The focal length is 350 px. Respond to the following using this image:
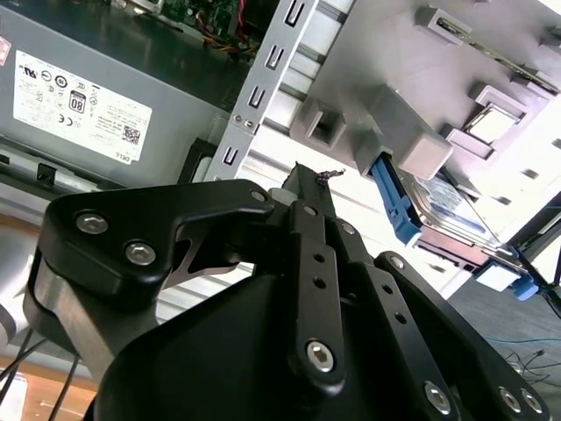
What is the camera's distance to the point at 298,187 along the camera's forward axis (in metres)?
0.142

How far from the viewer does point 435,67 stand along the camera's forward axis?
1.068 ft

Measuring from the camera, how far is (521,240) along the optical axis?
1.294 m

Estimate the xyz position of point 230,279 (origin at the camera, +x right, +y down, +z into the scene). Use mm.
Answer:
(-67, 98, 479)

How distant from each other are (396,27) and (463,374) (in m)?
0.309

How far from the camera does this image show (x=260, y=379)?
0.062 meters

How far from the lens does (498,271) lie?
0.257m

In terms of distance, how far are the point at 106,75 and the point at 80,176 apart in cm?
6.8

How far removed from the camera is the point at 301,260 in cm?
8.8

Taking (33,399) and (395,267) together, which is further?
(33,399)

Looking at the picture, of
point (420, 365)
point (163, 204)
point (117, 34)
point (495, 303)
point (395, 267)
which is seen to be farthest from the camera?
point (495, 303)

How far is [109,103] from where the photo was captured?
20.3cm

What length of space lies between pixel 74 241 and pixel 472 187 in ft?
1.256

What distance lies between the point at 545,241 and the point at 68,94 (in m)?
1.516

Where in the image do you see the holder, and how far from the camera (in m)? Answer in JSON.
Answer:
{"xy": [409, 132], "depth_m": 0.236}

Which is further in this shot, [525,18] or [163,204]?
[525,18]

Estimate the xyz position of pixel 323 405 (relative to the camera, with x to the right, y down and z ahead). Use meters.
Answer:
(0.008, 0.035, 0.062)

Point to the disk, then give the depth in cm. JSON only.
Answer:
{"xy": [437, 205], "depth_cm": 28.0}

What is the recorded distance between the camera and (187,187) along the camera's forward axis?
10.3cm
